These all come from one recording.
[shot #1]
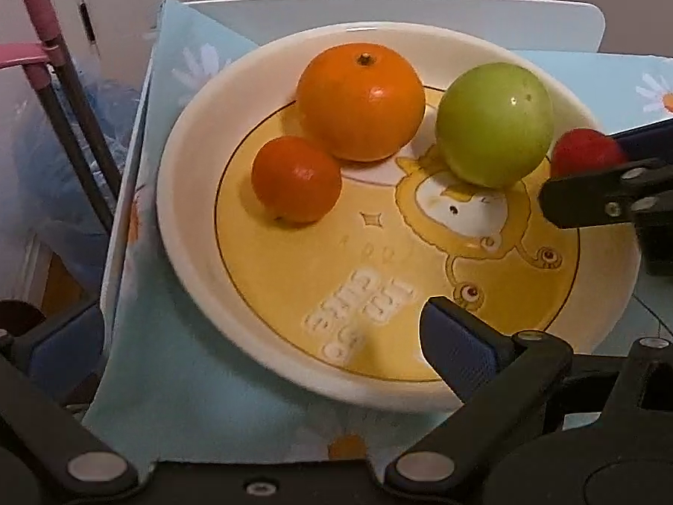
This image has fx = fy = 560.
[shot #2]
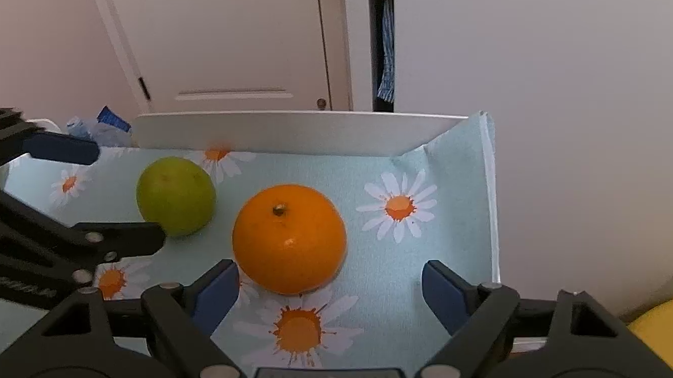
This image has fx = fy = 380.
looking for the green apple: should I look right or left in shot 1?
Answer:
right
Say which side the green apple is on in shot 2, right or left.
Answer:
left
